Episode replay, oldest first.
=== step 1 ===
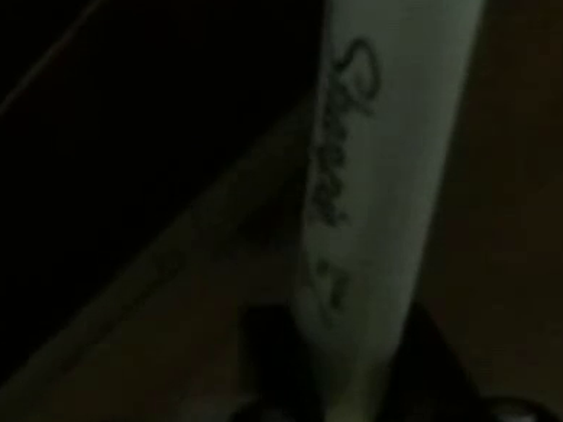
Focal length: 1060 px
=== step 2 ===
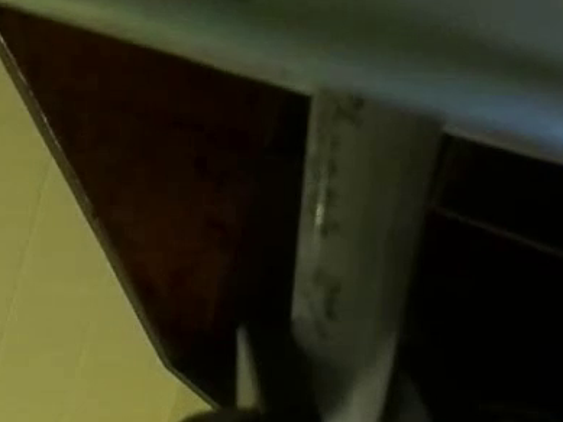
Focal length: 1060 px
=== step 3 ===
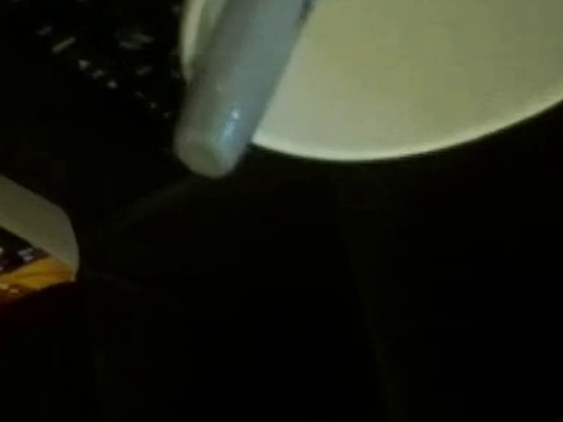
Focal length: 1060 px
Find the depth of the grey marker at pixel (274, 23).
I'd estimate 18.3cm.
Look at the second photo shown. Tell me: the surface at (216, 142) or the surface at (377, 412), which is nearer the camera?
Going with the surface at (377, 412).
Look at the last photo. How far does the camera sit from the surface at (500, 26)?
Roughly 21.6cm from the viewpoint.
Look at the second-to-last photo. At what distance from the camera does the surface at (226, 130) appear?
The depth is 49.0cm.
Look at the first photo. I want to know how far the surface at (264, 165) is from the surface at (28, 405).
About 6.5cm apart.
